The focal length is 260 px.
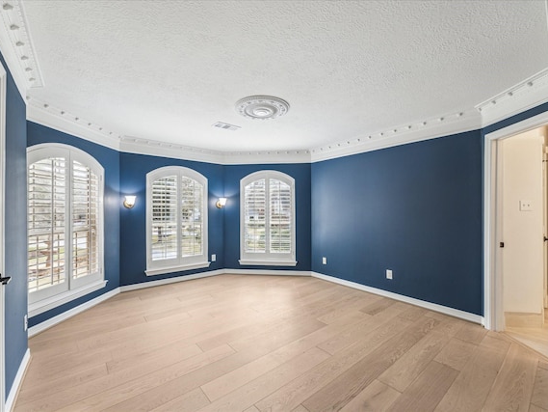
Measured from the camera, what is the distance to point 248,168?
5.41 m

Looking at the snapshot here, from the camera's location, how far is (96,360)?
230cm

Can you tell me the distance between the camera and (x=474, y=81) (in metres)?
2.47

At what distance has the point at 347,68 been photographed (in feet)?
7.13

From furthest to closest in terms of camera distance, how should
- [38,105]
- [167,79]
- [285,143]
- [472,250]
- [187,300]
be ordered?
[285,143], [187,300], [472,250], [38,105], [167,79]

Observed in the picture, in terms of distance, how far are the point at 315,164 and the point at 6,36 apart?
14.6 ft

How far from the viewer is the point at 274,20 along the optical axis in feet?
5.30

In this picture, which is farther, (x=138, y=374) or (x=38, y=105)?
(x=38, y=105)

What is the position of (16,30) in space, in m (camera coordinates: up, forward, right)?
(1.15, 1.63, -1.68)

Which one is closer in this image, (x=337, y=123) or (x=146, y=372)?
(x=146, y=372)

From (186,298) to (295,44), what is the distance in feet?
11.9

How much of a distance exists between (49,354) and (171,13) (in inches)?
121

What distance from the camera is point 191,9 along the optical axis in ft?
4.93

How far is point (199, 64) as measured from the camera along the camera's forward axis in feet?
6.76

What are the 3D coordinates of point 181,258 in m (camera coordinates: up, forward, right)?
(-0.98, 4.82, -1.75)

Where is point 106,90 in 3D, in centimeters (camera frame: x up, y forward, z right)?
(115, 251, -167)

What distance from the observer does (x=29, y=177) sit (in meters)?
2.72

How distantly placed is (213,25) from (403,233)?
11.7ft

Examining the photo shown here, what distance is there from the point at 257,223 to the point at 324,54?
3811mm

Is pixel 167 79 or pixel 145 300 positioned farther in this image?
pixel 145 300

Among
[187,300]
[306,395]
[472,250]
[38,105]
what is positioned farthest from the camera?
[187,300]

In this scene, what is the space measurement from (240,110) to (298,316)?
2622 millimetres

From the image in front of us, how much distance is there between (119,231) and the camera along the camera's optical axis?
4.19 metres
